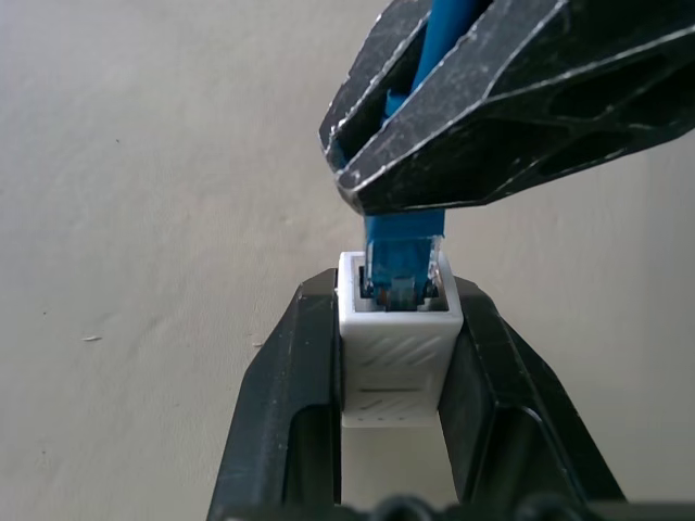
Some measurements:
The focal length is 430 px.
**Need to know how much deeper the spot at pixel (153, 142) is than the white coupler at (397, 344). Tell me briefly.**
Approximately 1.6 in.

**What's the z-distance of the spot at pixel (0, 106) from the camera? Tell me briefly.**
Looks like 4.2 in.

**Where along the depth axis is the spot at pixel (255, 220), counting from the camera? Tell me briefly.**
That's 4.5 in.

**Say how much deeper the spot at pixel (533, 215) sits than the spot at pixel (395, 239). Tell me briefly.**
That's about 2.2 in.

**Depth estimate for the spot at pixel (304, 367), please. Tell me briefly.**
Depth: 2.5 in.

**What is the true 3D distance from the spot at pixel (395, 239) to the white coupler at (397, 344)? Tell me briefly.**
Best guess: 0.7 in.

